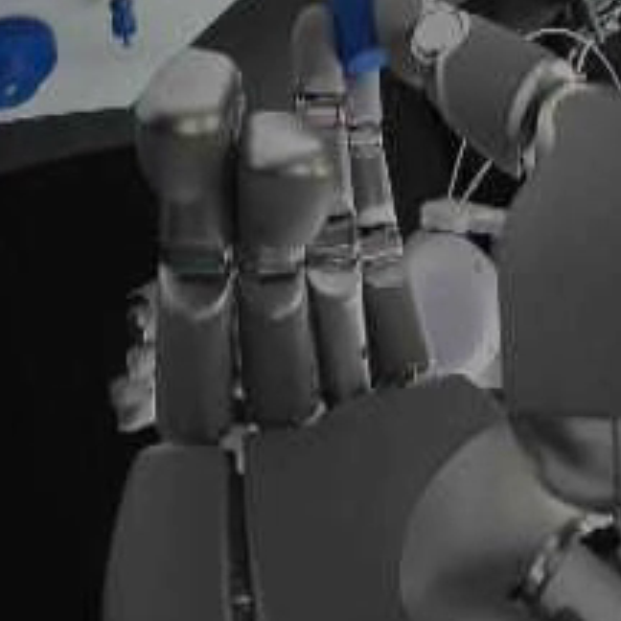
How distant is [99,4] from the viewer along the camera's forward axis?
0.193 meters

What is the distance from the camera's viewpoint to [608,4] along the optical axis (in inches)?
30.38

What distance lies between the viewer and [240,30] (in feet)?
1.058

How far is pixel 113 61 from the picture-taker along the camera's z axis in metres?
0.266

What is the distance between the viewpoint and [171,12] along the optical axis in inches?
9.52

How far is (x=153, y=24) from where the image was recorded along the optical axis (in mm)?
245

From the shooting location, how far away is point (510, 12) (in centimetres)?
100.0

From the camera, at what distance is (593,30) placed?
0.750 metres
